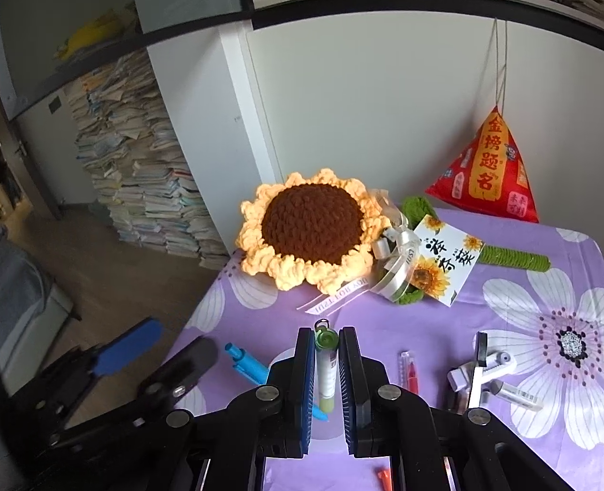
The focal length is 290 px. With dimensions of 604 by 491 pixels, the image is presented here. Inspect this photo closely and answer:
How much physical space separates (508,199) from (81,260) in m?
2.115

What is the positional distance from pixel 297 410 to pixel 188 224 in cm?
114.1

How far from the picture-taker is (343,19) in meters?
0.435

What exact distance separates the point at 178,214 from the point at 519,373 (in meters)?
1.171

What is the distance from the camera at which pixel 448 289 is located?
29.4 cm

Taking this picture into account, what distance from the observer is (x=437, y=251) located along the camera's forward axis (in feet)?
1.078

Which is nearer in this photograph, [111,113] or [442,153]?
[442,153]

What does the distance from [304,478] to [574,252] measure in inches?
18.42

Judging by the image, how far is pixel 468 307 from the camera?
11.59 inches

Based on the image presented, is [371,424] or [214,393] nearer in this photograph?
[371,424]

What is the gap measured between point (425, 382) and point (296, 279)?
0.586 feet

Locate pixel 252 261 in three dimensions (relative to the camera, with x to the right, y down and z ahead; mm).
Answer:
(-60, 19, 348)

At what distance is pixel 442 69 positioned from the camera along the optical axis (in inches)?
17.03

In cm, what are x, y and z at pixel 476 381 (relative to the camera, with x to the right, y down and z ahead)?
(15.7, 12.3, 21.1)

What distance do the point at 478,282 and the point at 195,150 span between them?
0.711m

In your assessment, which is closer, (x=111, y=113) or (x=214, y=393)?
(x=214, y=393)

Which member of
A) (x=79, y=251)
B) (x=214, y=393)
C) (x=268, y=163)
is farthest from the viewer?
(x=79, y=251)

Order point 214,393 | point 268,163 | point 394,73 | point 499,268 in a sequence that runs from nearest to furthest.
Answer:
point 214,393 → point 499,268 → point 394,73 → point 268,163

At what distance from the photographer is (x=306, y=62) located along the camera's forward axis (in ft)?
1.722

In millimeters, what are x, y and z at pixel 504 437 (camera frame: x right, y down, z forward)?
(49, 47, 48)

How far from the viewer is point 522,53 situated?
1.092ft

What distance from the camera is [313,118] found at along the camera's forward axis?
615 millimetres

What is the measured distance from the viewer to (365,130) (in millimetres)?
591
